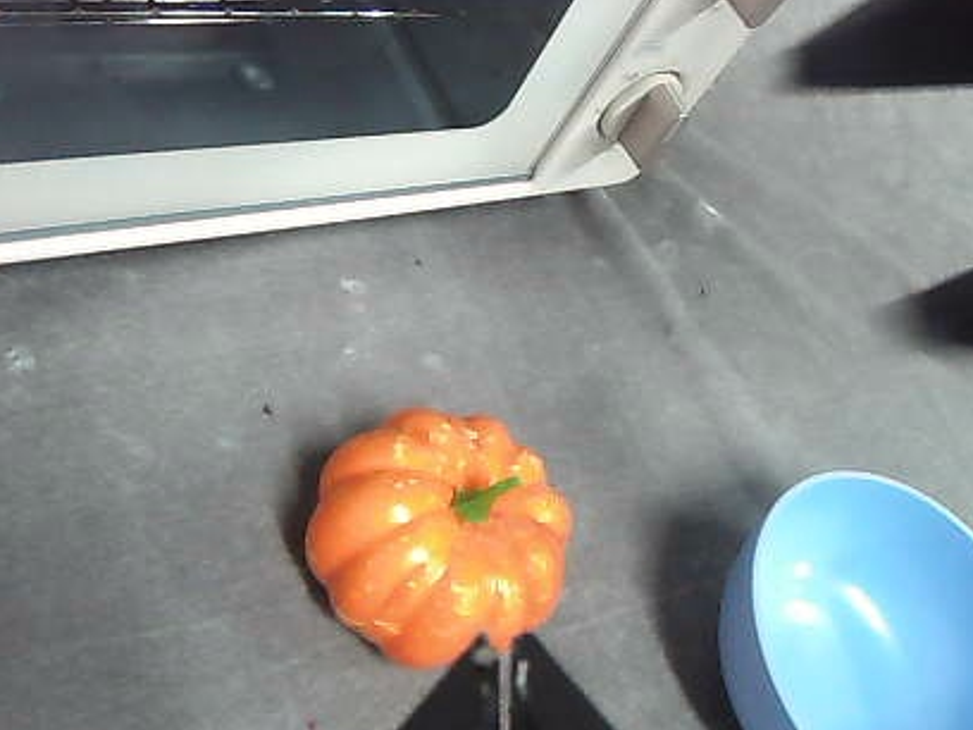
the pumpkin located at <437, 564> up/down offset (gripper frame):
Down: 8 centimeters
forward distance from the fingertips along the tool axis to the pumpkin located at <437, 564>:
18 centimeters
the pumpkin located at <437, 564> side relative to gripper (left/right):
Left
